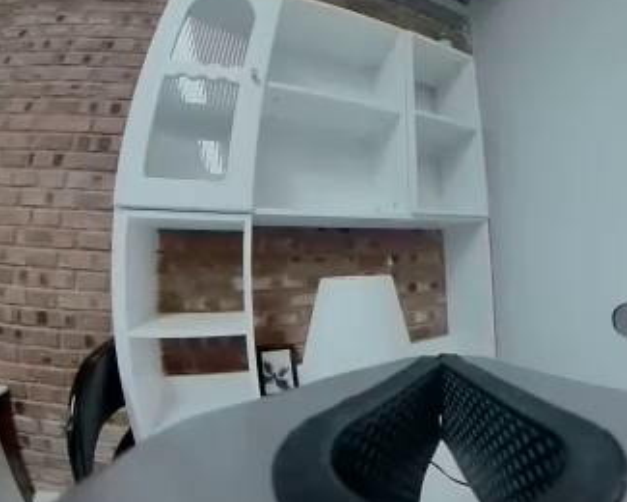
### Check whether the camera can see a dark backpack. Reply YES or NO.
NO.

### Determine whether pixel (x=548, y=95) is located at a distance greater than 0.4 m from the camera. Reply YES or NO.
YES.

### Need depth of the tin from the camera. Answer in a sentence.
I can't see the tin here.

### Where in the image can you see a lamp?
(x=354, y=329)

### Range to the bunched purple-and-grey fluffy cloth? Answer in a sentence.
I can't spot any bunched purple-and-grey fluffy cloth.

